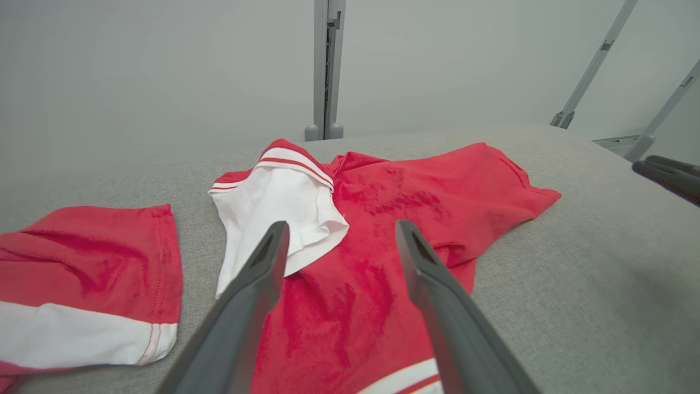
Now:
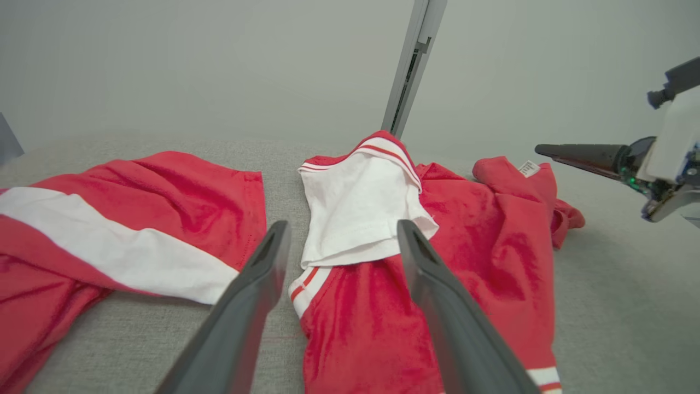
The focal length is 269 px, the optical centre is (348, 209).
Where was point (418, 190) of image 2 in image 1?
[329, 190]
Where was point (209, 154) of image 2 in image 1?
[117, 192]
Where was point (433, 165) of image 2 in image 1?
[349, 154]
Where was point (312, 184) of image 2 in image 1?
[223, 206]
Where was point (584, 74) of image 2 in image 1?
[501, 20]
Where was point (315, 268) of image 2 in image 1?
hidden
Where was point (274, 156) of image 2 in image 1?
[189, 177]
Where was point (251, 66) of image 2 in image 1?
[157, 75]
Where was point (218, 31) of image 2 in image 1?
[109, 45]
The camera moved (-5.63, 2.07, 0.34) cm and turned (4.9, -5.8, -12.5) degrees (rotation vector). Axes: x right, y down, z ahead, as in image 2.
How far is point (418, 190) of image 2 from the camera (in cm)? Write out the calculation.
Same point in image 1: (329, 190)
Lens distortion: small
Corrected for the turn = (329, 190) rotated by (-4.9, 5.8, 12.5) degrees = (358, 212)
Disparity in x = 358 − 418 = -60 px
Pixels from centre = 358 − 348 = 10 px
Depth = (focal length × move right − pixels from centre × move ahead) ÷ disparity = (269 × (-5.63) − 10 × 0.34) ÷ (-60) = (-1514.47 − 3.4) ÷ (-60) = -1517.87 ÷ (-60) = 25.3 cm
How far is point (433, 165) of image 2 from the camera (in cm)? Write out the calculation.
Same point in image 1: (349, 154)
Lens distortion: small
Corrected for the turn = (349, 154) rotated by (-4.9, 5.8, 12.5) degrees = (385, 182)
Disparity in x = 385 − 433 = -48 px
Pixels from centre = 385 − 348 = 37 px
Depth = (focal length × move right − pixels from centre × move ahead) ÷ disparity = (269 × (-5.63) − 37 × 0.34) ÷ (-48) = (-1514.47 − 12.58) ÷ (-48) = -1527.05 ÷ (-48) = 31.8 cm
